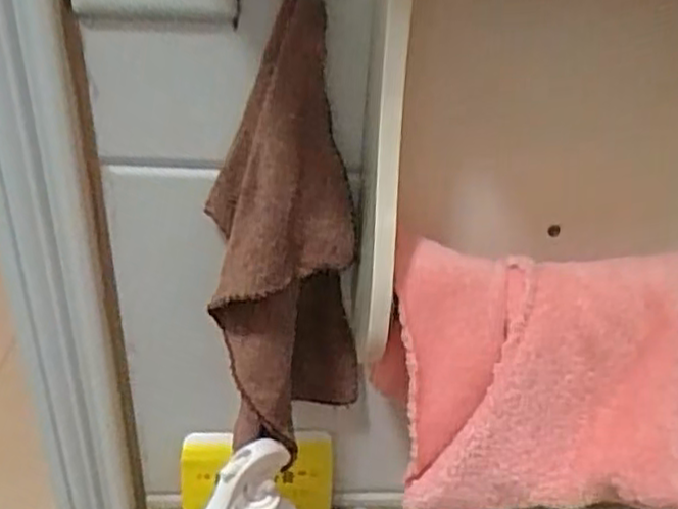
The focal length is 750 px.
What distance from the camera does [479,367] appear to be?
412 mm

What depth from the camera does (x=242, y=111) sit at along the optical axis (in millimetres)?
443

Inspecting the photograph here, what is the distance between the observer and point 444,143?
47.3 centimetres

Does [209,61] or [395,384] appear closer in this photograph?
[209,61]

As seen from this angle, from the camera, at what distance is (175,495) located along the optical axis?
623 mm

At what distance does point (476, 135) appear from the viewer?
0.441 m

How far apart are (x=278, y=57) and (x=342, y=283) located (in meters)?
0.147

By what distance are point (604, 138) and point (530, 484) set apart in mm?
206

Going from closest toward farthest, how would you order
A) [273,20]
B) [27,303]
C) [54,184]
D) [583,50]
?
1. [583,50]
2. [273,20]
3. [54,184]
4. [27,303]

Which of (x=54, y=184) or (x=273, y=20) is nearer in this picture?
(x=273, y=20)

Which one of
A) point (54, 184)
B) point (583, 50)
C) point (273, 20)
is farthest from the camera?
point (54, 184)

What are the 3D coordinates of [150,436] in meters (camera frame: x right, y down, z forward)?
(-0.149, 0.145, 0.598)

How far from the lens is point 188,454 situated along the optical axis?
1.897ft

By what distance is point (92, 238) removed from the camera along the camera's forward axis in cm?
48.4

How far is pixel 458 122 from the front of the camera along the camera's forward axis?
1.402 ft

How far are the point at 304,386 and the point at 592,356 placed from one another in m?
0.222

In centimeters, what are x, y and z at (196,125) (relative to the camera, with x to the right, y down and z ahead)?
(-8.5, -7.7, 45.1)

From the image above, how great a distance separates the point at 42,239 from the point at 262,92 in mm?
177

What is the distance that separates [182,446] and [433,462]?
228 millimetres

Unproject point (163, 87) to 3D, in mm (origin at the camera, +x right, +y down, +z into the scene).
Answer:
(-101, -96, 438)

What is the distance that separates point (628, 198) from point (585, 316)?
145 mm

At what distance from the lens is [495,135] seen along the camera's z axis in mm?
435
